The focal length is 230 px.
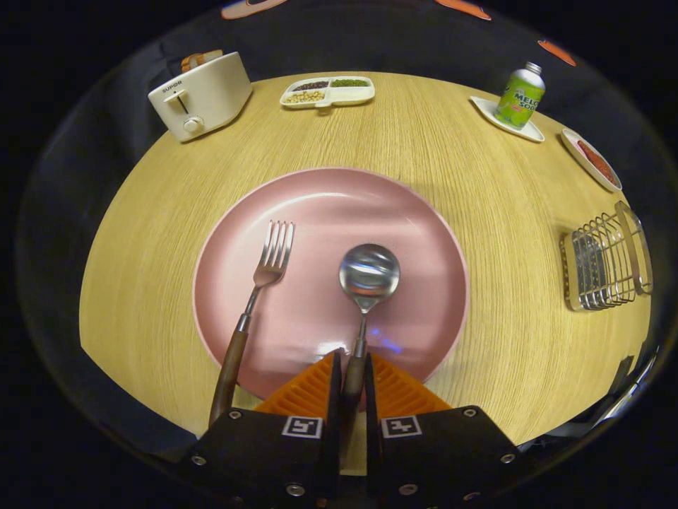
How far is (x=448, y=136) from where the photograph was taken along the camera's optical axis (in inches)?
10.02

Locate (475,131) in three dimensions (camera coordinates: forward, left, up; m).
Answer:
(0.260, -0.204, 0.222)

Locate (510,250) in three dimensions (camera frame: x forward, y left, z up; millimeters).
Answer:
(188, -173, 7)

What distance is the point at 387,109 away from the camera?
28.6cm

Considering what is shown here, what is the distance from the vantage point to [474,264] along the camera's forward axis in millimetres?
188

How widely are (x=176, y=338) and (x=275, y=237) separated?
16.2 cm

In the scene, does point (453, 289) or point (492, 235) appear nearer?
point (453, 289)

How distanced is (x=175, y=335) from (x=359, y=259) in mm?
208

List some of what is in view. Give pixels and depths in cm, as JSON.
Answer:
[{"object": "round pink plate", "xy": [235, 233], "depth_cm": 19.5}, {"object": "shiny steel spoon", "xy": [369, 273], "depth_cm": 16.1}]

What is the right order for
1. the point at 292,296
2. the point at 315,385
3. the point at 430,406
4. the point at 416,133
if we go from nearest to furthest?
the point at 430,406, the point at 315,385, the point at 292,296, the point at 416,133

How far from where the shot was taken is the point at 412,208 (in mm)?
184

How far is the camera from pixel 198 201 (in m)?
0.240

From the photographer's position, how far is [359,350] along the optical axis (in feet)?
0.451

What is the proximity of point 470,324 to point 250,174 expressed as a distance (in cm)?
29.4

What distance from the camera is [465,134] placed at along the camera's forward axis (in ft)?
0.839

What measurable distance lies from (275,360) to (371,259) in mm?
118

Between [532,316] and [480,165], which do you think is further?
[480,165]

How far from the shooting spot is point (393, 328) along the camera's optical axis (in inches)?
6.47
